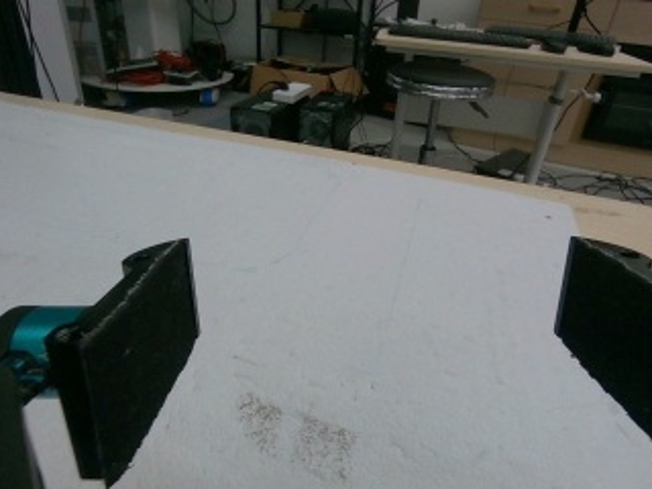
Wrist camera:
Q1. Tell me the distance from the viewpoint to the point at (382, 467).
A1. Around 0.5 ft

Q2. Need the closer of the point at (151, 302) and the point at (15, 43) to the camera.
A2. The point at (151, 302)

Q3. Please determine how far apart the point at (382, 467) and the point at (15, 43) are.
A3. Around 5.3 ft

